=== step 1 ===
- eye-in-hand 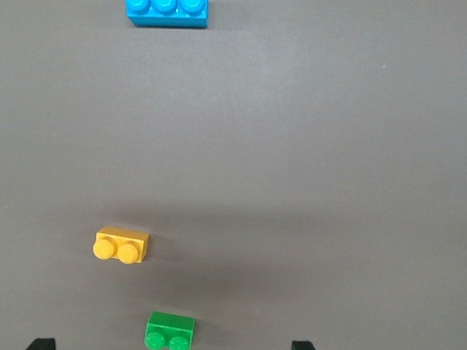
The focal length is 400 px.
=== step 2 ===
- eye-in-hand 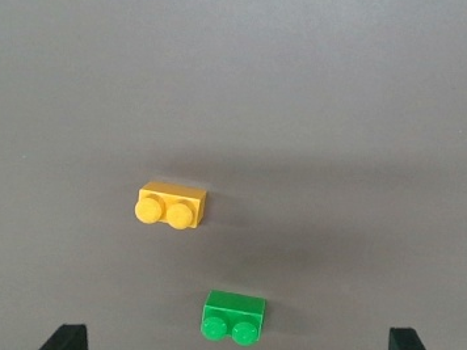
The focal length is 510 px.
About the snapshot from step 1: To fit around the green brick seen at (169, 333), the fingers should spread 2.5 inches.
